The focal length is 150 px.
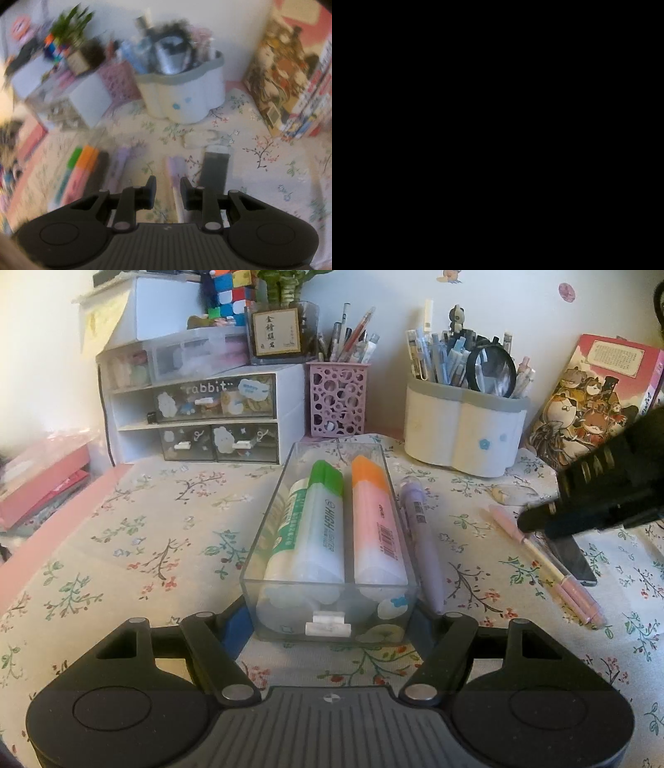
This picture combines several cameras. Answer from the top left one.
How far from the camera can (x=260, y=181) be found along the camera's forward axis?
0.156 meters

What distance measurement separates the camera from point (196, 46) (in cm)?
17.0

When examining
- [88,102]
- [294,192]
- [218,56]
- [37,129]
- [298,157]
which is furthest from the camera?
[37,129]

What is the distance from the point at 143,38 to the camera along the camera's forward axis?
0.590 ft

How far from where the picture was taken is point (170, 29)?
17.0 cm

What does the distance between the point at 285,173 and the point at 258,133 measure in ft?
0.234

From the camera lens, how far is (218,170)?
18.0 cm

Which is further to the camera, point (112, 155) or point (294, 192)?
point (112, 155)

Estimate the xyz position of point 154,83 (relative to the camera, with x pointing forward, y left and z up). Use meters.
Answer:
(0.210, 0.019, 0.087)

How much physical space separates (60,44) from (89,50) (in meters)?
0.090

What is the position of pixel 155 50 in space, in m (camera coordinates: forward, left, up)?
(0.178, 0.016, 0.125)

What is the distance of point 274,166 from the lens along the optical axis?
161mm

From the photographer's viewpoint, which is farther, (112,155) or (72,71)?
(72,71)

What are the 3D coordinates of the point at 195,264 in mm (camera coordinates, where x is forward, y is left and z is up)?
(37, -9, -37)

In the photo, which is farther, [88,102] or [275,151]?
[88,102]

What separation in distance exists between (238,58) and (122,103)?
27.4 centimetres

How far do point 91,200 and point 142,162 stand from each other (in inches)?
5.74

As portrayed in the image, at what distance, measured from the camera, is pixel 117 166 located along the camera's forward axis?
8.32 inches

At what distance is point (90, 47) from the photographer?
26.6 centimetres

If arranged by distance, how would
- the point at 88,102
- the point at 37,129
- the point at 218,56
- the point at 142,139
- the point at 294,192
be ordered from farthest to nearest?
the point at 37,129 > the point at 88,102 > the point at 142,139 > the point at 218,56 > the point at 294,192

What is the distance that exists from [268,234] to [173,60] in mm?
212

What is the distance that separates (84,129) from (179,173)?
24.4 cm

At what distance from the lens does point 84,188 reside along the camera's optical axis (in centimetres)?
17.1
